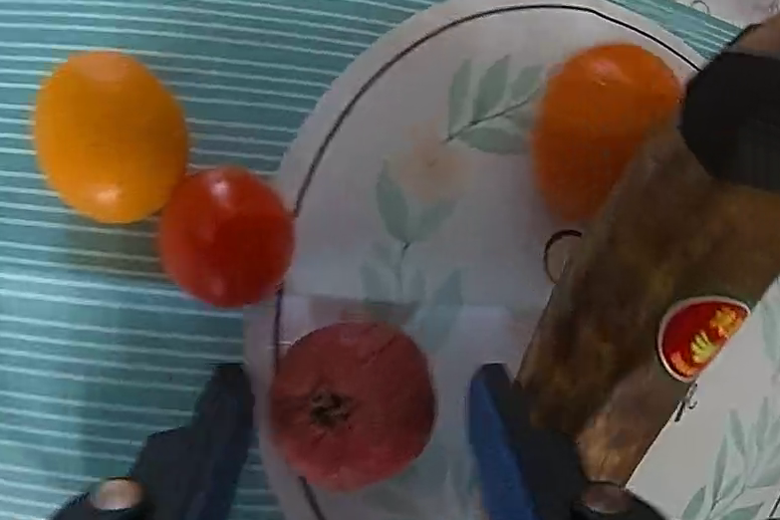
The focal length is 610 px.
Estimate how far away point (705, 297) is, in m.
0.084
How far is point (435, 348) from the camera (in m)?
0.143
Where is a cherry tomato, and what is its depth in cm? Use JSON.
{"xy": [225, 235], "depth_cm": 11.2}
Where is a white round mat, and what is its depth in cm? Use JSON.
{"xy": [424, 170], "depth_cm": 15.2}
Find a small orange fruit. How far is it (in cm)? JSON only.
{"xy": [112, 135], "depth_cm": 11.0}
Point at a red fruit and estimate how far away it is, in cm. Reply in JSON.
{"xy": [349, 424], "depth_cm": 11.6}
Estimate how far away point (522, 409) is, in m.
0.100
